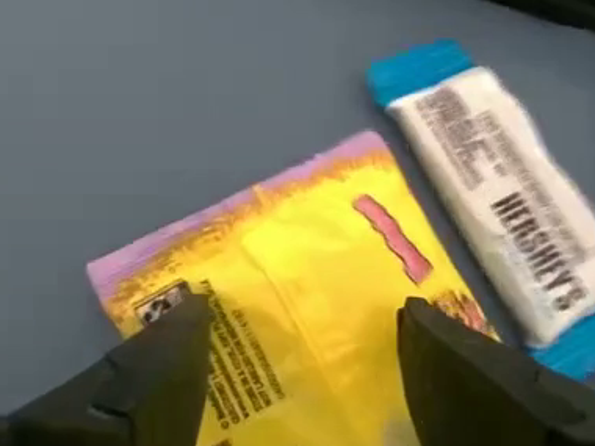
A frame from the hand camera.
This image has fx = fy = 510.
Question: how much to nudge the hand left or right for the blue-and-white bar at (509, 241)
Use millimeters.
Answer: right by 48

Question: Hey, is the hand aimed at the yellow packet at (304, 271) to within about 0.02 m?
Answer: Yes.

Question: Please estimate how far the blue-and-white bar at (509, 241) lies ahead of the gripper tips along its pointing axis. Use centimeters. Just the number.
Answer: 1.6

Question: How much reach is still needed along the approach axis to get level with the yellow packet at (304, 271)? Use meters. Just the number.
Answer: 0.008

